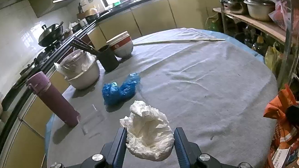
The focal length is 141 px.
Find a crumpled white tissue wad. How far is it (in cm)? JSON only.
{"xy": [149, 137], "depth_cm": 11.0}
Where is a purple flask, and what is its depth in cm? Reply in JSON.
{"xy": [54, 99], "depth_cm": 36.0}
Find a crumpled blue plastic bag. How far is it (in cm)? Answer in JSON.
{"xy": [121, 90], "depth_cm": 41.6}
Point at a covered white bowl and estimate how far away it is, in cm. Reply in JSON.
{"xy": [82, 75], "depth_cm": 52.4}
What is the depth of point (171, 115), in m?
0.332
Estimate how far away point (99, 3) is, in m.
1.691
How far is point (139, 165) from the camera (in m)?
0.267
